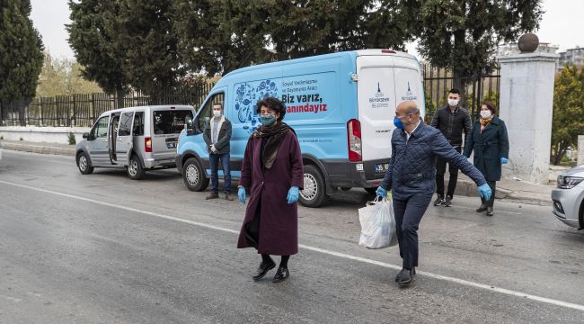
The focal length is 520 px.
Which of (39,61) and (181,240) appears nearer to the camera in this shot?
(181,240)

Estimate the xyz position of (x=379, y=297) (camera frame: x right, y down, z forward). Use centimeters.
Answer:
(77, 119, 457)

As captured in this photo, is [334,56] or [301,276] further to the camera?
[334,56]

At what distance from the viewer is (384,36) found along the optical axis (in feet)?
49.3

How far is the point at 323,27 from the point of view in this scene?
15.1 m

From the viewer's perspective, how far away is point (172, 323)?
4035mm

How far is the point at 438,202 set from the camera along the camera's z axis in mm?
9047

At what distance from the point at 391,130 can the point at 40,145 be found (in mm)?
22427

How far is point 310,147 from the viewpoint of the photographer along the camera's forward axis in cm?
885

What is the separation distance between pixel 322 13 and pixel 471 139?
7.11m

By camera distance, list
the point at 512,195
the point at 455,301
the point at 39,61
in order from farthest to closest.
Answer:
the point at 39,61 → the point at 512,195 → the point at 455,301

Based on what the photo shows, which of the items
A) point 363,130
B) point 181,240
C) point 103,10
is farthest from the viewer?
point 103,10

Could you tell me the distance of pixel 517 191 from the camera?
1000 cm

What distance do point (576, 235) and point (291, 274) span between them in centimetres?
410

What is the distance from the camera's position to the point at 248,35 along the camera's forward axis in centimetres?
1534

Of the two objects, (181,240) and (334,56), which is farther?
(334,56)

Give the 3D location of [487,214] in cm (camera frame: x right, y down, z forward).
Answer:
(307, 82, 812)

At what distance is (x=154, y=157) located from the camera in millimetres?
12766

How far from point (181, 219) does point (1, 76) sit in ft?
98.7

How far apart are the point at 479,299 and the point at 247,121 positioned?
6307 millimetres

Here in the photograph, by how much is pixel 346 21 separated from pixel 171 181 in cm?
705

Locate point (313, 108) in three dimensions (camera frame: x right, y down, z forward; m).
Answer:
(0.36, -0.91, 8.81)

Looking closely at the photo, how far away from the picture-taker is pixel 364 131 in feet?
27.1
